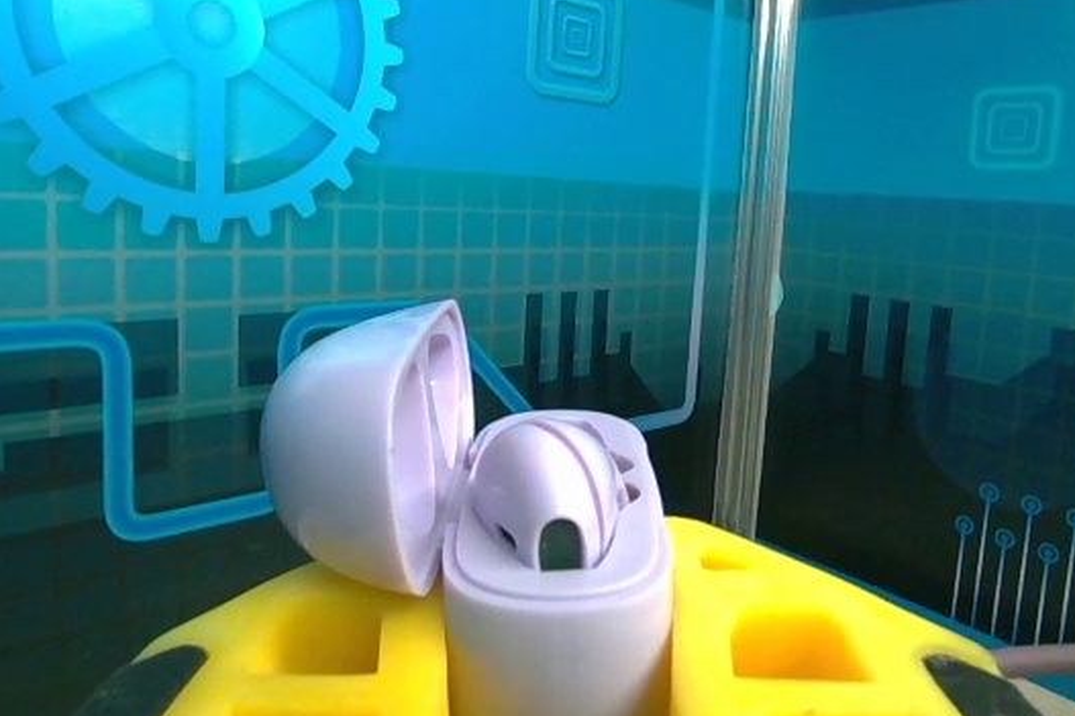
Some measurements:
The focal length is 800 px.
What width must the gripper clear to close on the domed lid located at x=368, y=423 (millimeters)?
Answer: 20
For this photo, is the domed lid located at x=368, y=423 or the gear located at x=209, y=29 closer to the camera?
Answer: domed lid
